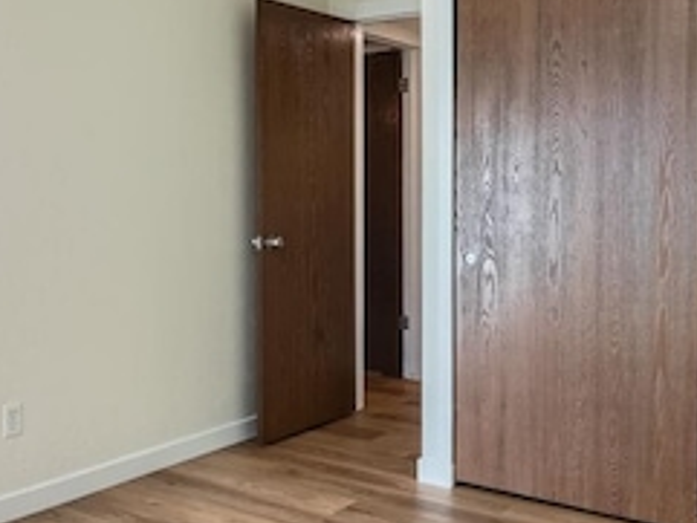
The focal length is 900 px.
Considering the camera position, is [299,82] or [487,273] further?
[299,82]

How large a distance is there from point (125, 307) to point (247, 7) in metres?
1.59

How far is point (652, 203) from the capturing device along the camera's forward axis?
3.24 meters

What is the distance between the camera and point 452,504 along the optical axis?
3.59 meters

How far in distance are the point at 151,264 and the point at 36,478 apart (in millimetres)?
975

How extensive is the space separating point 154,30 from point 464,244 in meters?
1.61

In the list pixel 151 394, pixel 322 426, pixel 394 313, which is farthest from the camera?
pixel 394 313

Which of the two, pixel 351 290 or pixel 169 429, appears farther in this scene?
pixel 351 290

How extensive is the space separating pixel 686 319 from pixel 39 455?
2.42 metres

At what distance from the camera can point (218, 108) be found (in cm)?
416

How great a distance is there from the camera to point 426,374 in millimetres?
3823

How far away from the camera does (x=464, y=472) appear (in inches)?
148

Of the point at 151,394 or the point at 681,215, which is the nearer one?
the point at 681,215

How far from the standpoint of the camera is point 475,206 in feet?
11.9

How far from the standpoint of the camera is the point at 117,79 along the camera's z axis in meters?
3.64

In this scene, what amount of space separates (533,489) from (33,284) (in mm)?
2076

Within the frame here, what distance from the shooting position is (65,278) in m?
3.48

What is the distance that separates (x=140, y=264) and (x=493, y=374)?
153cm

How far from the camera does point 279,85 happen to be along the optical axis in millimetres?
4233

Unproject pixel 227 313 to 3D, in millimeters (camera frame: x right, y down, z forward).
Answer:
(-586, 238, 4284)

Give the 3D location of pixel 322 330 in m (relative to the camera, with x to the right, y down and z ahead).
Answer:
(-0.14, 0.34, 4.62)

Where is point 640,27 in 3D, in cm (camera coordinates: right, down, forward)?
(104, -85, 321)

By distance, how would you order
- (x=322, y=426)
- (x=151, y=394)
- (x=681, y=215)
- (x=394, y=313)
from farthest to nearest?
(x=394, y=313) > (x=322, y=426) > (x=151, y=394) > (x=681, y=215)
